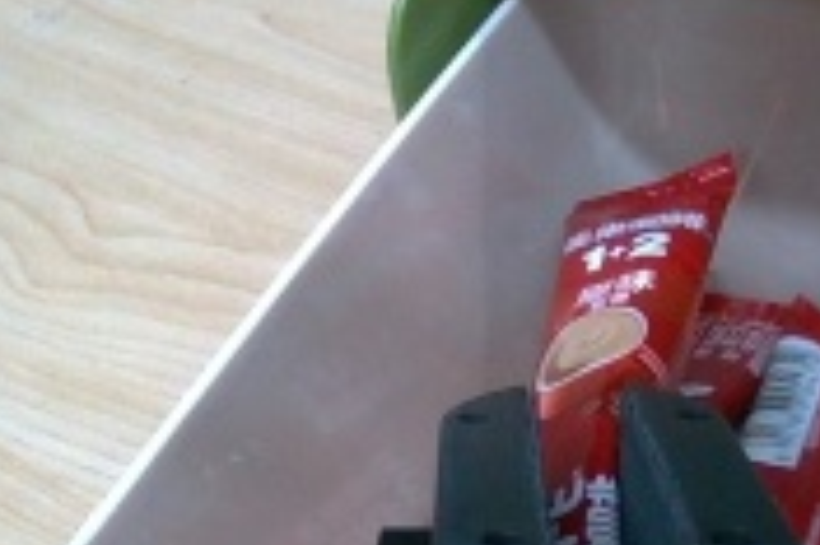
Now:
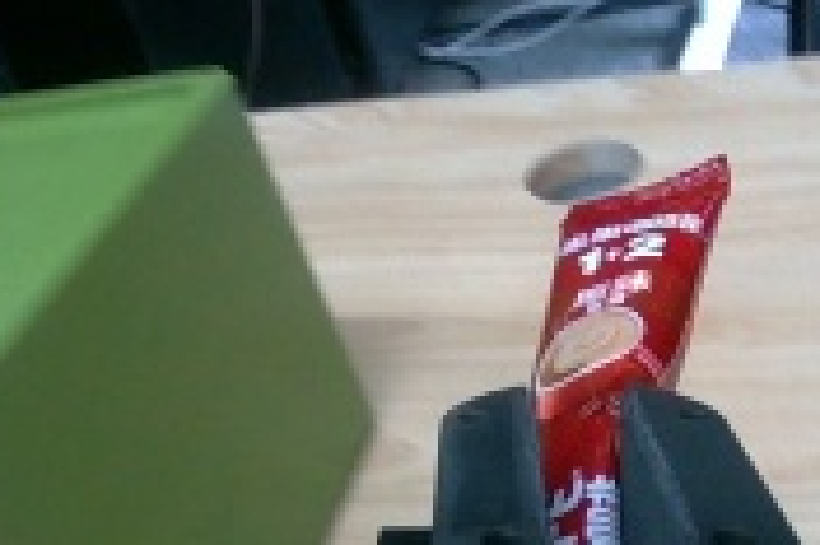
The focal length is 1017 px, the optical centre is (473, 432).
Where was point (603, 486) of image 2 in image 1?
moved
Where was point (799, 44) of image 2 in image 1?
out of view
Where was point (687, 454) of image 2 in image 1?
on the gripper
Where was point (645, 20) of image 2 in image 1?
out of view
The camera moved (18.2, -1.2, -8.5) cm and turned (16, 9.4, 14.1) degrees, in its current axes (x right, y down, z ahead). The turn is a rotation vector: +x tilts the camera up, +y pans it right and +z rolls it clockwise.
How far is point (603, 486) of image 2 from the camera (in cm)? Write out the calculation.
Same point in image 1: it moved, so can't triangulate
Depth ≈ 11.0 cm
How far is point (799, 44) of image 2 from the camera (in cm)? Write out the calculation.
Same point in image 1: out of view, so can't triangulate
Depth ≈ 104.0 cm
